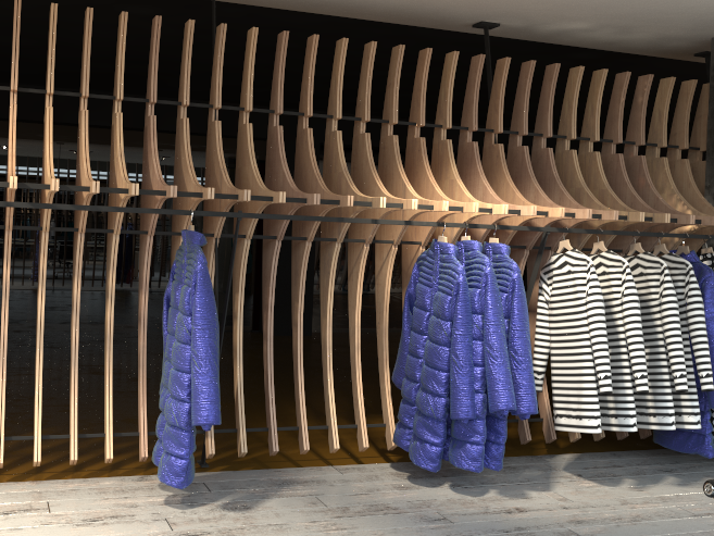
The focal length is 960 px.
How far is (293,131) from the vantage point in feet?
40.5

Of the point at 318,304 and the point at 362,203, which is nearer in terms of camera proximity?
the point at 362,203

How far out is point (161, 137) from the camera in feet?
39.8

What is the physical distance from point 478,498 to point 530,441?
63.6 inches

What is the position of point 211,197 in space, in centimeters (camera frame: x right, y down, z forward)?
(-72, -35, 473)

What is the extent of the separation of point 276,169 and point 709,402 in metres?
2.85

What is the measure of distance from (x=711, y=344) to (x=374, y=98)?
20.4ft

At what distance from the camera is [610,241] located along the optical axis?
6.25 m

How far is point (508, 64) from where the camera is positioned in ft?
19.9

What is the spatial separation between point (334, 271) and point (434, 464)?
4.24 ft

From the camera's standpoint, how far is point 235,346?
5.62 meters

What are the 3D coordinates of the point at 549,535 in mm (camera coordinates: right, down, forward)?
(891, 1237, 4507)

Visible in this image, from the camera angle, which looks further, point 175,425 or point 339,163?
point 339,163

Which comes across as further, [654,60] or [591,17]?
[654,60]

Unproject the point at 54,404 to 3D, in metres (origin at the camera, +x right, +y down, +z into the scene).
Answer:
(-2.24, 1.01, 7.19)

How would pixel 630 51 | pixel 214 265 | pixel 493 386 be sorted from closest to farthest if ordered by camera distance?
pixel 493 386, pixel 214 265, pixel 630 51

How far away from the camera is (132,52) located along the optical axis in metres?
8.71

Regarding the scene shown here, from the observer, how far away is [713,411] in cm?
585

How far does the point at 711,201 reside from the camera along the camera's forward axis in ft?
21.1

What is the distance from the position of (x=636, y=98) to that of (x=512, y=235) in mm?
1478

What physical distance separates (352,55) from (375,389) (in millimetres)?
2934

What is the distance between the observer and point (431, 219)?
573cm

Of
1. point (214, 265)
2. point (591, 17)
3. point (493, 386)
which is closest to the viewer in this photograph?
point (493, 386)
